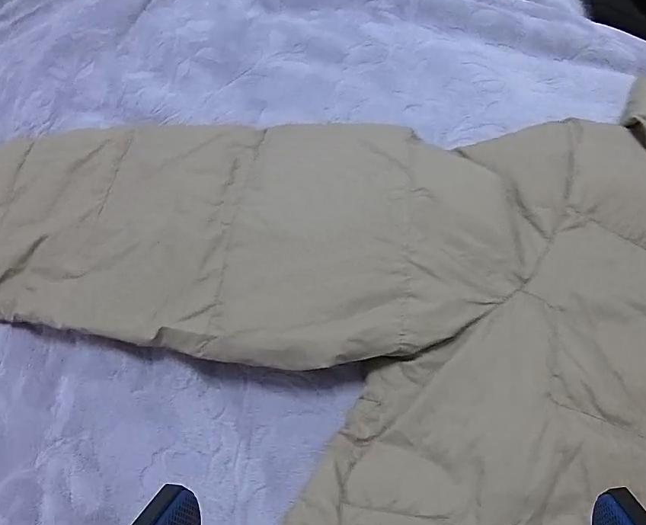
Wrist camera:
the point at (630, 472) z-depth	185 millimetres
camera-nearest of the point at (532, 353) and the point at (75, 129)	The point at (532, 353)
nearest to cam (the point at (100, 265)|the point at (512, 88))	The point at (100, 265)
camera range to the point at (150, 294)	247 millimetres
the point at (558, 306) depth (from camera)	233 millimetres
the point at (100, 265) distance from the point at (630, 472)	318 millimetres
